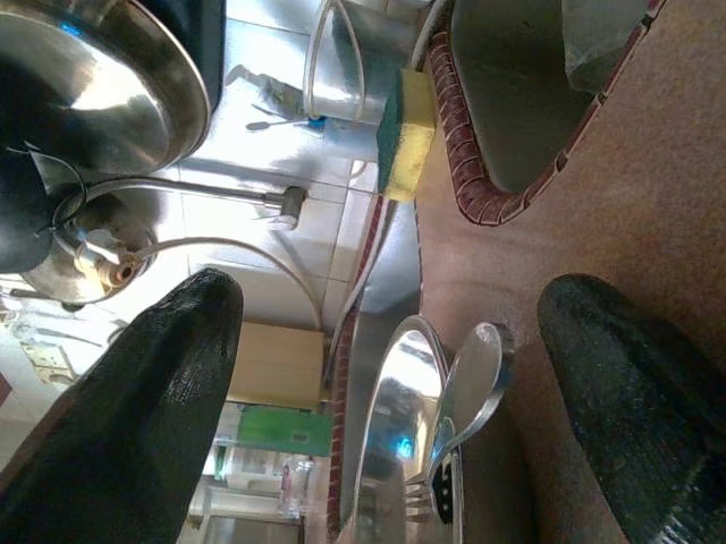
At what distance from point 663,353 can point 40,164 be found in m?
0.608

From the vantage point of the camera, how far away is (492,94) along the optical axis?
1.003ft

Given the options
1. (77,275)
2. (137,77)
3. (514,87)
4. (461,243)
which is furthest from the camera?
(77,275)

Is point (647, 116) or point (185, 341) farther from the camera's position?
point (647, 116)

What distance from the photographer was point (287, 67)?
0.518 meters

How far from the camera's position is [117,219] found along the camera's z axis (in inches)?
23.96

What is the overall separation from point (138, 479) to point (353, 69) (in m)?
0.405

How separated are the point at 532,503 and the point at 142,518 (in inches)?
3.71

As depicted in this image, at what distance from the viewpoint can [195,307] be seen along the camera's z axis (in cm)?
7.7

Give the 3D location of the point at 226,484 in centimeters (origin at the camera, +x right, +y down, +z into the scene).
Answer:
(-27.8, 43.9, 93.7)

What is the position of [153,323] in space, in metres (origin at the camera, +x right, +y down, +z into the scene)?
(-0.033, 0.008, 0.072)

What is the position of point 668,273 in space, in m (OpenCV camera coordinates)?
(0.058, 0.001, 0.085)

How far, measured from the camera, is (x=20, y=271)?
1.757 feet

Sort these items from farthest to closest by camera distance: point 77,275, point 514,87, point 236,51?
1. point 77,275
2. point 236,51
3. point 514,87

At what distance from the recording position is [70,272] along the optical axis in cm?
59.4

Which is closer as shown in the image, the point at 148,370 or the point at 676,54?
the point at 148,370

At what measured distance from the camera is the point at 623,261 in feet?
0.325

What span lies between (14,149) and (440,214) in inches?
17.42

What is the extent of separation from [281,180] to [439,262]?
424 millimetres

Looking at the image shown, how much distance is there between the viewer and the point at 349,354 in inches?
27.47

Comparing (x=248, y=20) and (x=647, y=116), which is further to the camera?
(x=248, y=20)

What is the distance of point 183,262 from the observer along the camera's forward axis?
0.745 m

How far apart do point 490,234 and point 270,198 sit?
18.62 inches
